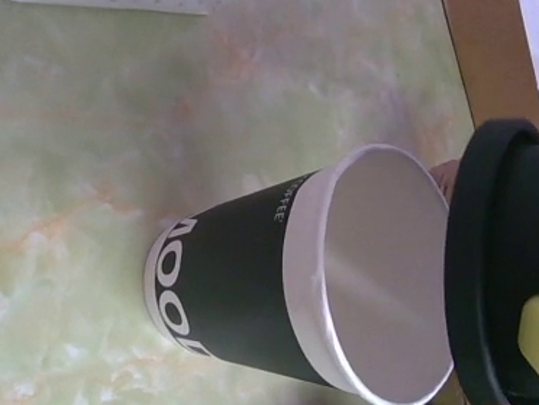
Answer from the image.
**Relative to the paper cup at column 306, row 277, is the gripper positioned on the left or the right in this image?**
left

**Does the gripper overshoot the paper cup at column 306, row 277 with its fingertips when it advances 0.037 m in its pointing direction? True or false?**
false

